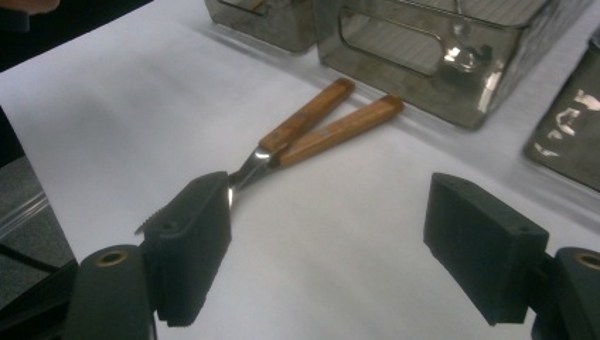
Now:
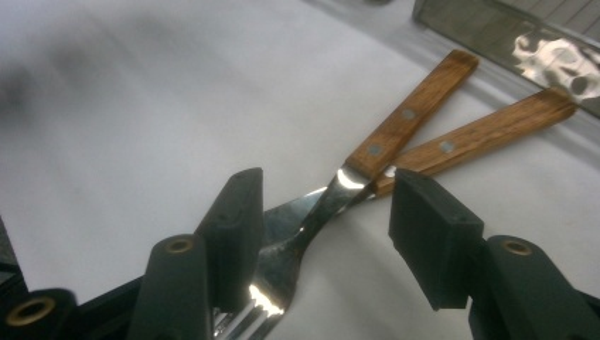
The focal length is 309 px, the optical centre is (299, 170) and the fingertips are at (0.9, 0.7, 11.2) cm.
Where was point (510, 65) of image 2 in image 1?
[373, 84]
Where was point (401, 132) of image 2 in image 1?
[293, 126]
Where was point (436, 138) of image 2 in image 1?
[320, 128]
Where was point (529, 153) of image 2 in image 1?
[382, 134]
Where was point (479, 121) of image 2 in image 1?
[345, 116]
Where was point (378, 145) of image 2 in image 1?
[278, 133]
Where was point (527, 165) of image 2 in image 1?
[379, 141]
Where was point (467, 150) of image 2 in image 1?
[336, 133]
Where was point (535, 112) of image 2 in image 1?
[377, 108]
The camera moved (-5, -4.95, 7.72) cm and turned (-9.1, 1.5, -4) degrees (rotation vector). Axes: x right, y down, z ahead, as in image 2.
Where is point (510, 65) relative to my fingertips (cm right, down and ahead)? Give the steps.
Same point in image 1: (373, 84)
Lens distortion: small
Corrected for the turn = (373, 84) rotated by (9.1, -1.5, 4) degrees = (376, 35)
Disparity in x = 376 - 510 = -134 px
Pixels from centre = 376 - 299 = 77 px
Depth = (focal length × move right - pixels from centre × move ahead) / disparity = (309 × (-5) - 77 × 7.72) / (-134) = (-1545 - 594.44) / (-134) = -2139.44 / (-134) = 16.0 cm
Right of the camera = (x - centre x) × depth / focal length = (510 - 299) × 16.0 / 309 = 10.9 cm
Down from the camera = (y - centre y) × depth / focal length = (65 - 170) × 16.0 / 309 = -5.4 cm
Offset = (right, down, depth) - fingertips = (10.9, -5.4, 16.0) - (0.9, 0.7, 11.2) = (10.0, -6.1, 4.8) cm
Between the fingers? no
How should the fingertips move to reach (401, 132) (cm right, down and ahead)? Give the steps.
Same point in image 1: (293, 126)
Lens distortion: small
Corrected for the turn = (293, 126) rotated by (9.1, -1.5, 4) degrees = (289, 74)
Disparity in x = 289 - 401 = -112 px
Pixels from centre = 289 - 299 = -10 px
Depth = (focal length × move right - pixels from centre × move ahead) / disparity = (309 × (-5) - (-10) × 7.72) / (-112) = (-1545 - (-77.2)) / (-112) = -1467.8 / (-112) = 13.1 cm
Right of the camera = (x - centre x) × depth / focal length = (401 - 299) × 13.1 / 309 = 4.3 cm
Down from the camera = (y - centre y) × depth / focal length = (132 - 170) × 13.1 / 309 = -1.6 cm
Offset = (right, down, depth) - fingertips = (4.3, -1.6, 13.1) - (0.9, 0.7, 11.2) = (3.4, -2.3, 1.9) cm
Between the fingers? no
